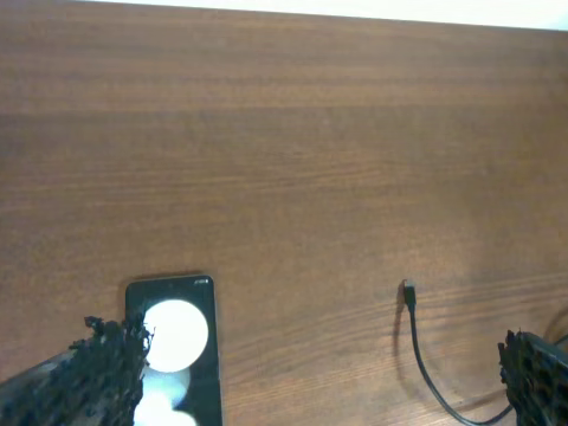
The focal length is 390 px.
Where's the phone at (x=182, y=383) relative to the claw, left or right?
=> left
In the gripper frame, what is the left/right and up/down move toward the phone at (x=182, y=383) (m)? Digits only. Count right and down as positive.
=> (-0.118, 0.183)
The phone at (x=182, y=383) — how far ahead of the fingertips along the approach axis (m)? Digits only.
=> 0.142
